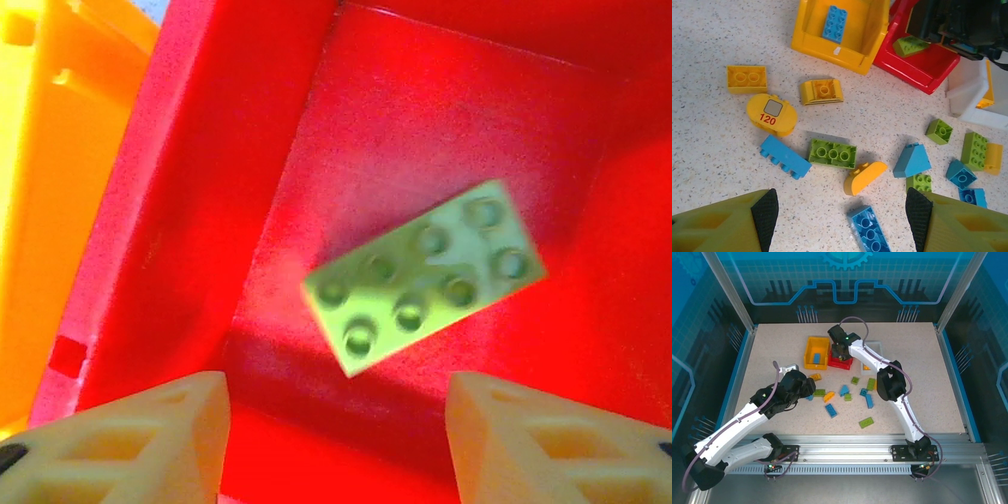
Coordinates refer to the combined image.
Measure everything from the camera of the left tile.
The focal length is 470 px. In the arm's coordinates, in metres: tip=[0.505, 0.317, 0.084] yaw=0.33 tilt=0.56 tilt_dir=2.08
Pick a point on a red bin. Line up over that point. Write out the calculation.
Red bin: pixel (245, 169)
Going straight down, the gripper lands at: (352, 356)
Offset right in the picture: about -0.027 m
Offset up in the picture: about 0.051 m
Picture right, in the arm's axes = (cos(yaw), sin(yaw)) = (cos(0.33), sin(0.33)) = (0.946, 0.324)
Picture up, in the arm's axes = (-sin(yaw), cos(yaw)) = (-0.324, 0.946)
Move = offset right * picture right + offset up * picture up = -0.027 * (0.946, 0.324) + 0.051 * (-0.324, 0.946) = (-0.042, 0.039) m
Target = tip + move = (0.505, 0.317) + (-0.042, 0.039) = (0.463, 0.356) m
Length of the move = sqrt((-0.042)^2 + 0.039^2) = 0.057 m
Already lined up (within 0.02 m)? 0.057 >= 0.02, so no
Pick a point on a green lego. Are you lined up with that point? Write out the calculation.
Green lego: pixel (425, 276)
Going straight down, the gripper lands at: (352, 356)
Offset right in the picture: about 0.020 m
Offset up in the picture: about 0.022 m
Picture right, in the arm's axes = (cos(yaw), sin(yaw)) = (cos(0.33), sin(0.33)) = (0.946, 0.324)
Picture up, in the arm's axes = (-sin(yaw), cos(yaw)) = (-0.324, 0.946)
Move = offset right * picture right + offset up * picture up = 0.020 * (0.946, 0.324) + 0.022 * (-0.324, 0.946) = (0.012, 0.027) m
Target = tip + move = (0.505, 0.317) + (0.012, 0.027) = (0.517, 0.344) m
Length of the move = sqrt(0.012^2 + 0.027^2) = 0.030 m
Lined up (within 0.02 m)? 0.030 >= 0.02, so no
